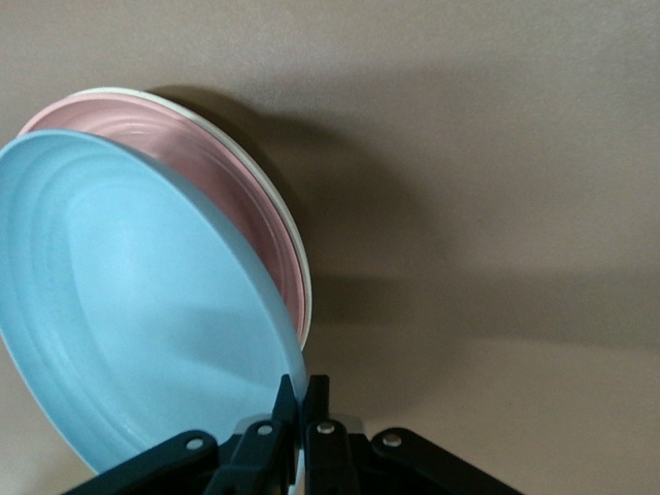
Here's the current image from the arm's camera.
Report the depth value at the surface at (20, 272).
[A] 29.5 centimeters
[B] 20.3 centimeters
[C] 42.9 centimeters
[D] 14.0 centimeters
[B] 20.3 centimeters
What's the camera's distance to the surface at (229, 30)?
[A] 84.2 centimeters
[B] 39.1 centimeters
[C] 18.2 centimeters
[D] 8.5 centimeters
[C] 18.2 centimeters
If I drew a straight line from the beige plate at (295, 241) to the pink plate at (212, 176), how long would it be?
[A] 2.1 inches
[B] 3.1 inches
[A] 2.1 inches
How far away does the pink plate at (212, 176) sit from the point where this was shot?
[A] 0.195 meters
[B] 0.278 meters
[A] 0.195 meters
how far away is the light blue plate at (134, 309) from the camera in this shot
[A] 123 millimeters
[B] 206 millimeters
[B] 206 millimeters
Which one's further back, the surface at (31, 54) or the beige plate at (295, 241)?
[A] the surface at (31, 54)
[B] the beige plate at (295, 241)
[A] the surface at (31, 54)
